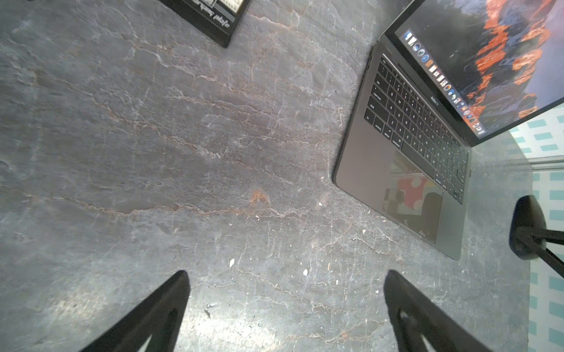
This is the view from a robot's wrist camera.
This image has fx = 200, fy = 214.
To reach the laptop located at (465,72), the hand has to go right.
The forward offset of the laptop from the gripper's fingertips along the tool axis is 26.7 cm.
